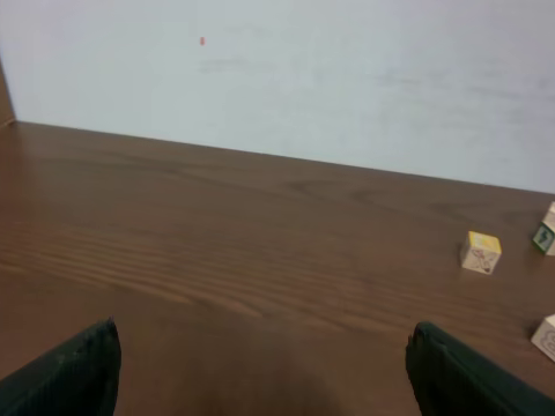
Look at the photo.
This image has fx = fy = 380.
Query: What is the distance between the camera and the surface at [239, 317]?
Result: Looking through the camera, the surface at [239, 317] is about 320 millimeters away.
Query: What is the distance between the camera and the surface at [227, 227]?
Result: Looking through the camera, the surface at [227, 227] is about 434 millimeters away.
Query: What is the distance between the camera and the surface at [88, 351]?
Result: Looking through the camera, the surface at [88, 351] is about 78 millimeters away.
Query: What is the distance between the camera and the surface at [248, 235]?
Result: Looking through the camera, the surface at [248, 235] is about 424 millimeters away.
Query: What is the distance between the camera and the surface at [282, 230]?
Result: Looking through the camera, the surface at [282, 230] is about 437 millimeters away.
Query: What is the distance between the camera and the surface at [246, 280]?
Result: Looking through the camera, the surface at [246, 280] is about 360 millimeters away.
